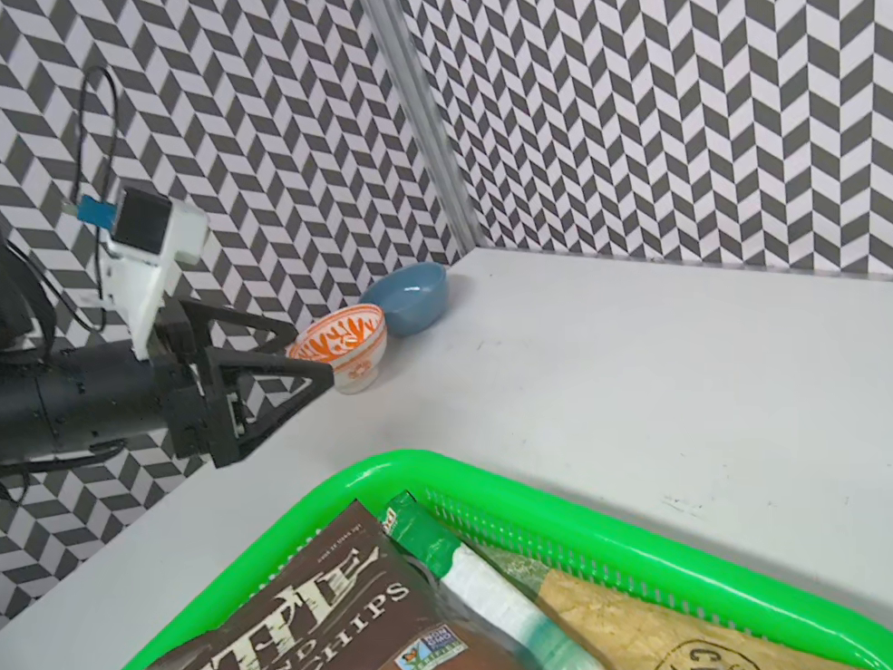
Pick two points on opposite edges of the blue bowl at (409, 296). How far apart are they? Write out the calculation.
Actual size ≈ 8.4 cm
Edge pixels: (385, 313), (448, 279)
Size in the image = √((448 − 385)² + (313 − 279)²) = 72 px
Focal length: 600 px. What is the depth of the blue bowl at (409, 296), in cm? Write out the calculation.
Depth = focal length × actual size / size in the image = 600 × 8.4 / 72 = 70.0 cm
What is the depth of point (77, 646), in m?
0.502
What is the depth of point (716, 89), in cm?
54.1
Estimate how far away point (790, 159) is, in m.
0.533
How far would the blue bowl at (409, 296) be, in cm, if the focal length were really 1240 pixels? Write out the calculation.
Depth = focal length × actual size / size in the image = 1240 × 8.4 / 72 = 144.7 cm
